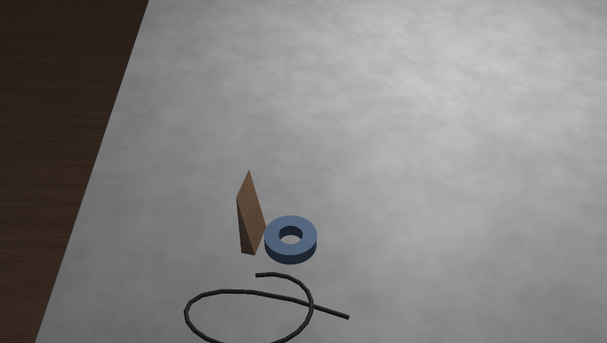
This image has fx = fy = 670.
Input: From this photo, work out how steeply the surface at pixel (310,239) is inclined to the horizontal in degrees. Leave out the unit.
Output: 0
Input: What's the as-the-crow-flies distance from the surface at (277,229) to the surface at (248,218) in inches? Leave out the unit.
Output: 2
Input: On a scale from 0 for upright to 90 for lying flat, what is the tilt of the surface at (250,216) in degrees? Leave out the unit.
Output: 10
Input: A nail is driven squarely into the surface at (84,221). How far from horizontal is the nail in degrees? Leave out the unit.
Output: 90
